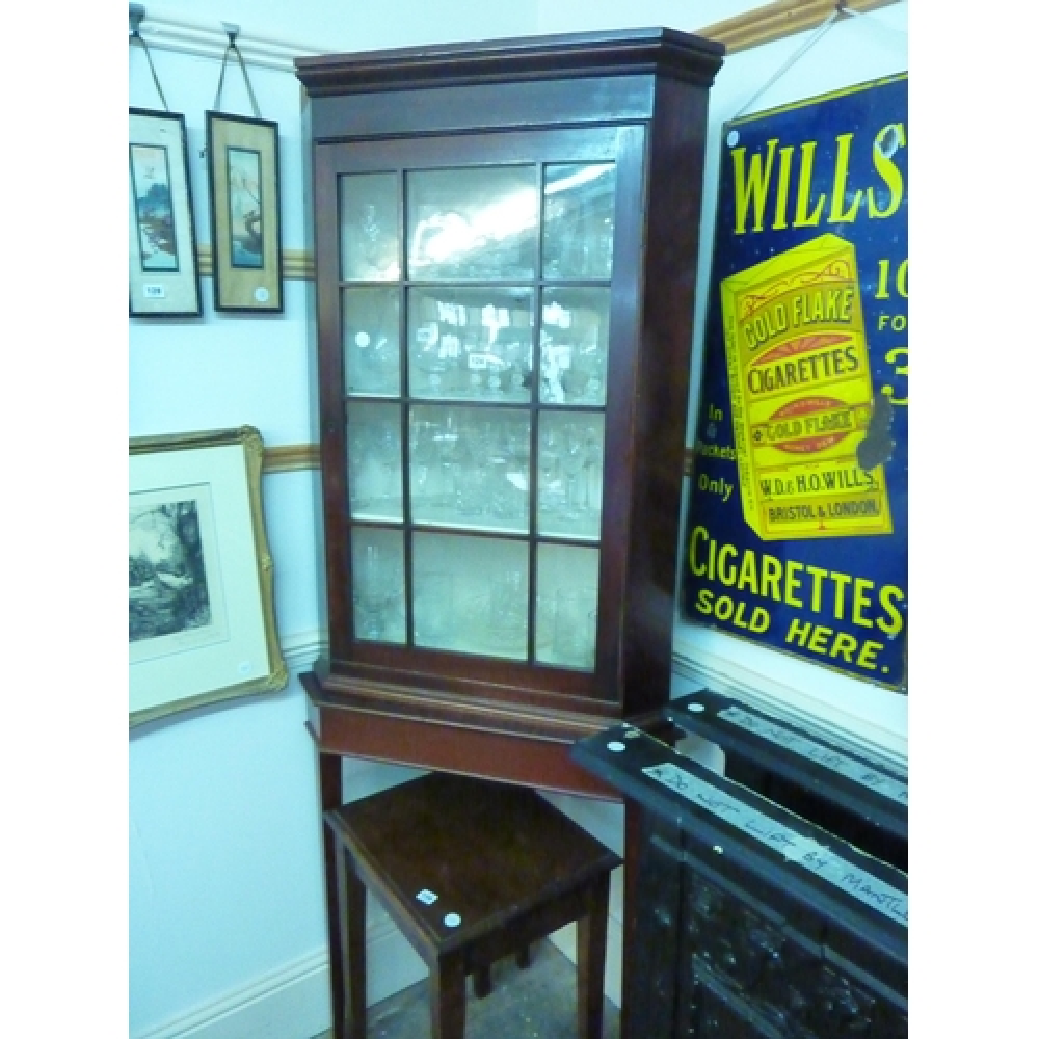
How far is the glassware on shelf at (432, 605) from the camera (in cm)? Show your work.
Endpoints: (435, 572), (433, 648)
Physical size ≈ 13.6 cm
Size in the image = √((435 − 433)² + (648 − 572)²) = 76 px
Focal length ≈ 770 px
Depth = focal length × physical size ÷ size in the image = 770 × 13.6 ÷ 76 = 137.8 cm
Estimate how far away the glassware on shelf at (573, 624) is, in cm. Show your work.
Endpoints: (578, 592), (575, 667)
Physical size ≈ 12.6 cm
Size in the image = √((578 − 575)² + (667 − 592)²) = 75 px
Depth = focal length × physical size ÷ size in the image = 770 × 12.6 ÷ 75 = 129.4 cm
